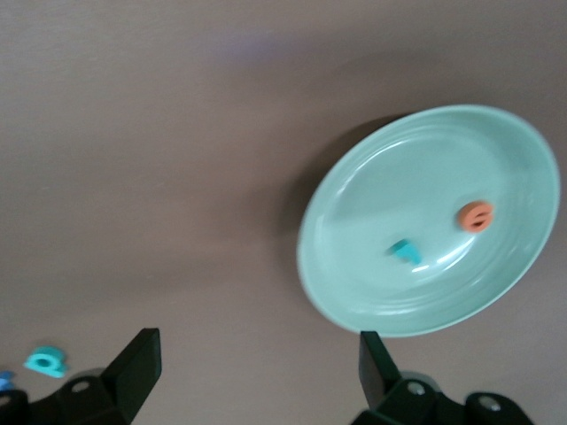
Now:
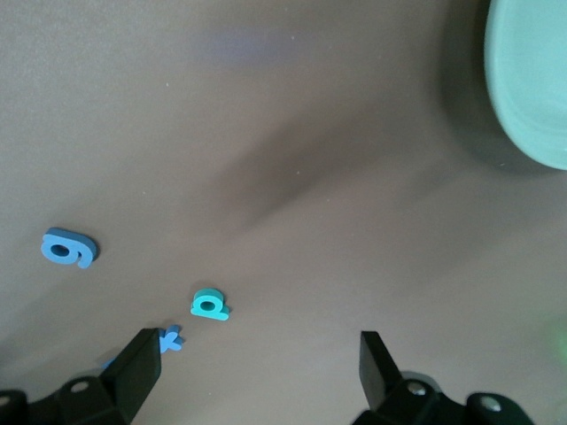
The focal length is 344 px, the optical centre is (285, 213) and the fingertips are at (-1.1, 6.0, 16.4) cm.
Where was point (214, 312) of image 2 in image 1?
[49, 369]
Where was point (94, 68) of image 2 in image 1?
out of view
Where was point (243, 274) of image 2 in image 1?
[86, 341]
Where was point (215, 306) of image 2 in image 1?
[51, 364]
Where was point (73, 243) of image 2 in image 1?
out of view
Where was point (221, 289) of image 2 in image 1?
[63, 350]
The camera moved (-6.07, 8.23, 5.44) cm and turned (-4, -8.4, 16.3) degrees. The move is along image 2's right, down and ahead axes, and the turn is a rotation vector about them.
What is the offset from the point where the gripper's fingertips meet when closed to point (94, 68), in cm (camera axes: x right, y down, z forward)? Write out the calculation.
Match in image 1: out of view, so can't triangulate
Depth by eye ≈ 19.0 cm
Right of the camera ≈ -10.7 cm
Down from the camera ≈ -8.1 cm
Offset = (right, down, depth) − fingertips = (-10.7, -8.1, 19.0) − (-1.1, 6.0, 16.4) = (-9.6, -14.1, 2.6) cm
If I closed now, would that point be between the fingertips? no
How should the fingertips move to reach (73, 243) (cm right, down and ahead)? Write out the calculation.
Match in image 1: out of view, so can't triangulate
Depth by eye ≈ 23.4 cm
Right of the camera ≈ -14.6 cm
Down from the camera ≈ 2.0 cm
Offset = (right, down, depth) − fingertips = (-14.6, 2.0, 23.4) − (-1.1, 6.0, 16.4) = (-13.5, -4.0, 7.0) cm
If I closed now, would that point be between the fingertips? no
